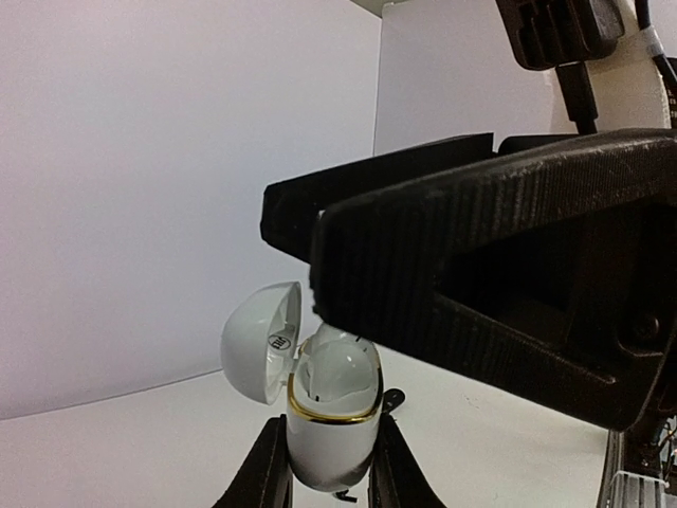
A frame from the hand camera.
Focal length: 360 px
Question: In this image, is pixel (487, 489) over 800 mm away from the camera?
Answer: no

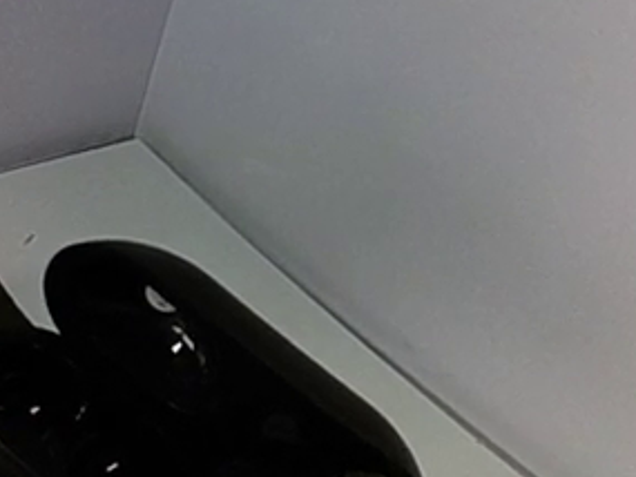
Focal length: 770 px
Question: In this image, is pixel (507, 14) over 900 mm away from the camera?
Answer: no

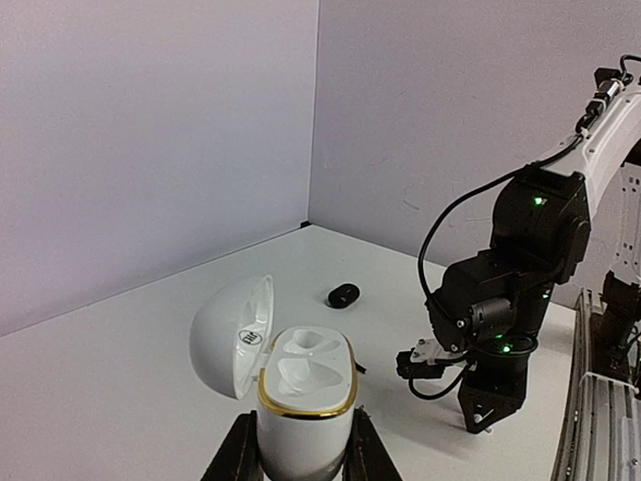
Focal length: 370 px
Question: In this image, is pixel (112, 172) over 400 mm away from the camera?
Answer: yes

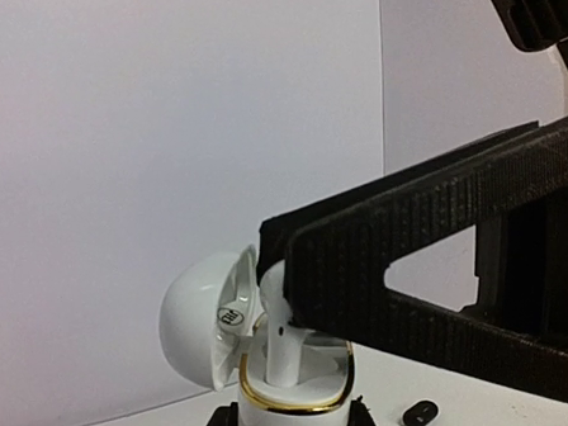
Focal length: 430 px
Question: In this image, is pixel (458, 360) over 40 mm away from the camera?
Answer: yes

